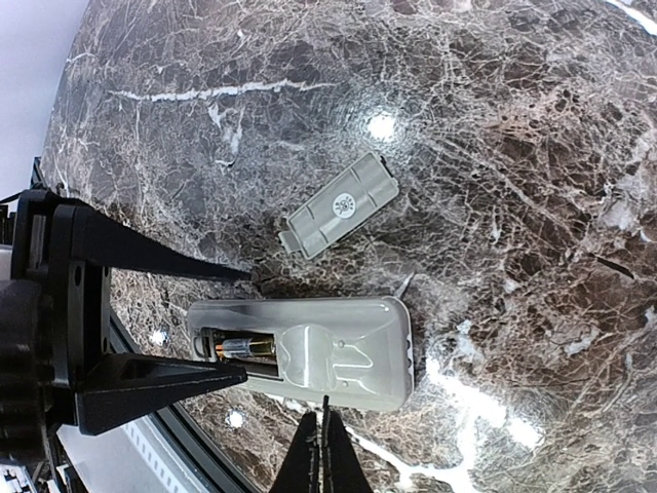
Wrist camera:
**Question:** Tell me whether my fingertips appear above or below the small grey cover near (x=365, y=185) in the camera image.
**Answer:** below

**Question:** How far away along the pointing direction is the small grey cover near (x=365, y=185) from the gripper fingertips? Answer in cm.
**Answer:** about 8.5 cm

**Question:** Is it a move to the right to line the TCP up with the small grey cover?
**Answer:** yes

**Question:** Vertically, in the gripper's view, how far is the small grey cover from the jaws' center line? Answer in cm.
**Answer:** 4.7 cm up

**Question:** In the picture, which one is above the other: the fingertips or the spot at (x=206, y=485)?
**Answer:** the fingertips

